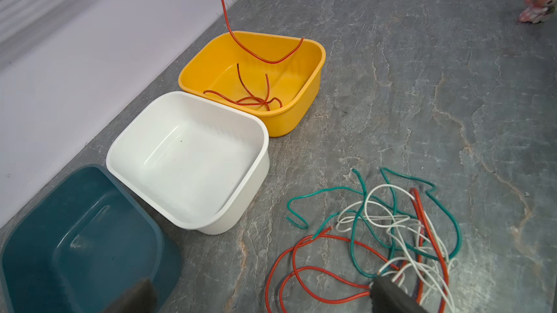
Q: Would the teal bin at (86, 243) have to move leftward in the picture to reach its centre?
A. yes
B. no
A: B.
Q: To tow the white tub at (188, 156) closer to the centre of the photo, which side of it should the rope be tied to, left or right?
A. right
B. left
A: A.
